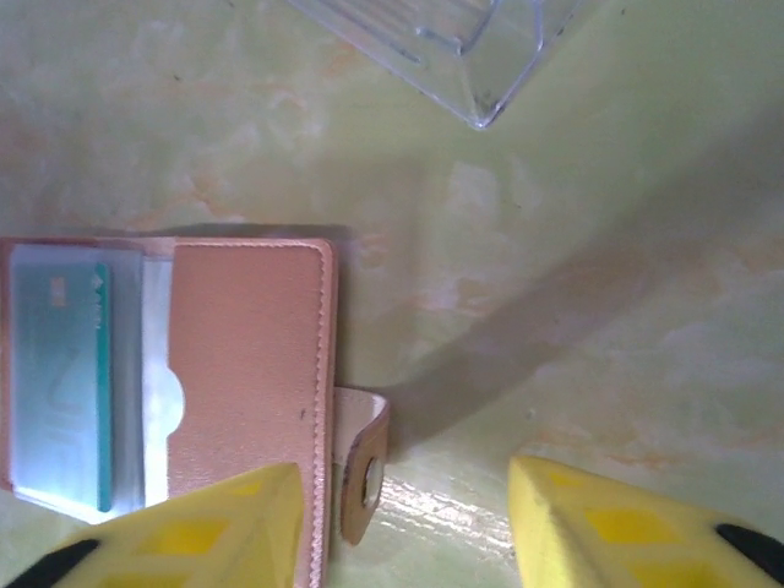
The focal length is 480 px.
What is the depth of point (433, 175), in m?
0.124
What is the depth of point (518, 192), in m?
0.115
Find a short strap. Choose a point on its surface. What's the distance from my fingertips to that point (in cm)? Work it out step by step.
Where the fingertips would meet: pixel (404, 481), depth ≈ 9.3 cm
Short strap: pixel (363, 472), depth ≈ 12.0 cm
Ahead = object depth − fingertip depth = 12.0 − 9.3 = 2.7 cm
Right of the fingertips ≈ -1.0 cm
Down from the fingertips ≈ 0.8 cm
Total distance = √(ahead² + right² + down²) = √(2.7² + (-1.0)² + 0.8²) = 3.0 cm
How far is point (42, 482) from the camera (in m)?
0.178
